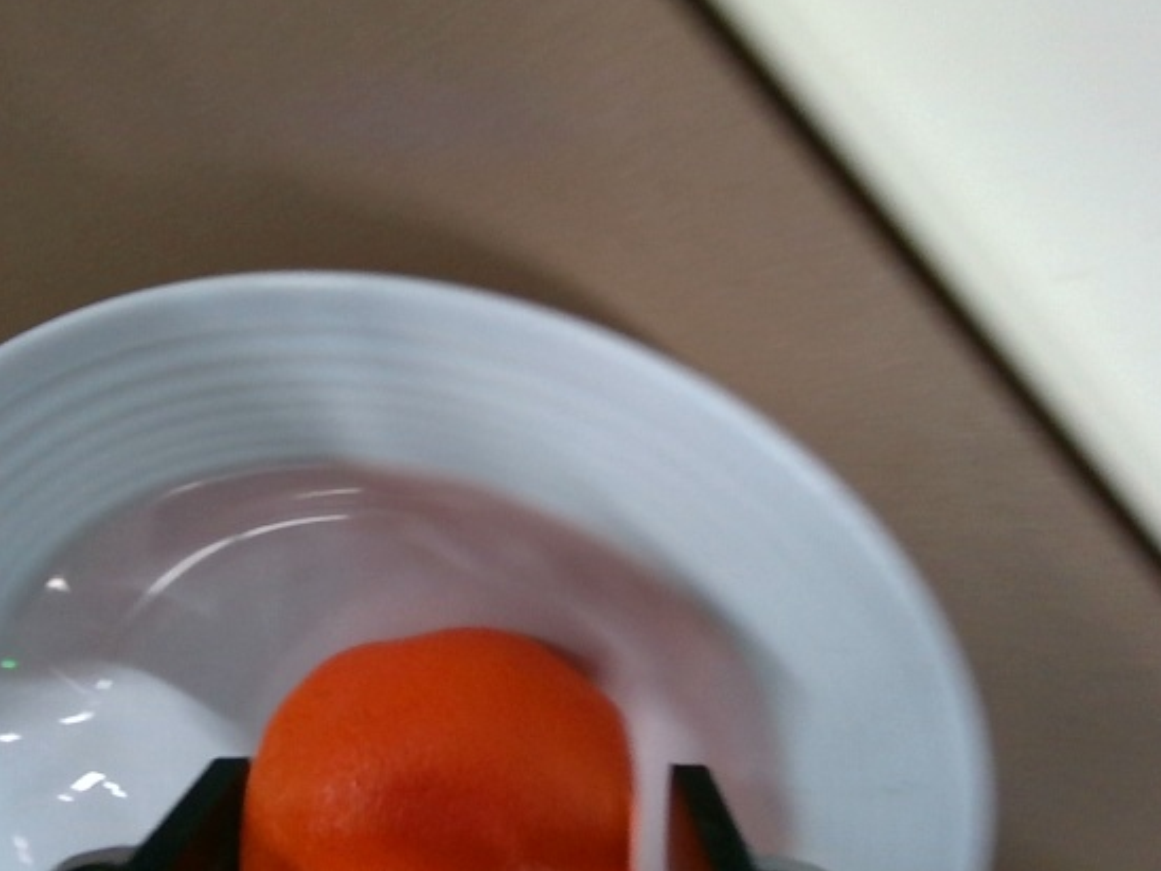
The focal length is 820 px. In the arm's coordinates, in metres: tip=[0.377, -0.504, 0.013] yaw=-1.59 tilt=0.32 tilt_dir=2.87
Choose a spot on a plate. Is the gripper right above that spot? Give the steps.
Plate: pixel (465, 416)
Where the gripper would land: (471, 765)
Error right in the picture ≈ 0.002 m
Error up in the picture ≈ 0.081 m
Picture right, in the arm's axes = (cos(yaw), sin(yaw)) = (cos(-1.59), sin(-1.59)) = (-0.019, -1.000)
Picture up, in the arm's axes = (-sin(yaw), cos(yaw)) = (1.000, -0.019)
Move = error right × picture right + error up × picture up = 0.002 × (-0.019, -1.000) + 0.081 × (1.000, -0.019) = (0.081, -0.004) m
Target = tip + move = (0.377, -0.504) + (0.081, -0.004) = (0.458, -0.508) m
Distance to move = √(0.081² + (-0.004)²) = 0.081 m
Lined up (within 0.02 m)? 0.081 ≥ 0.02, so no
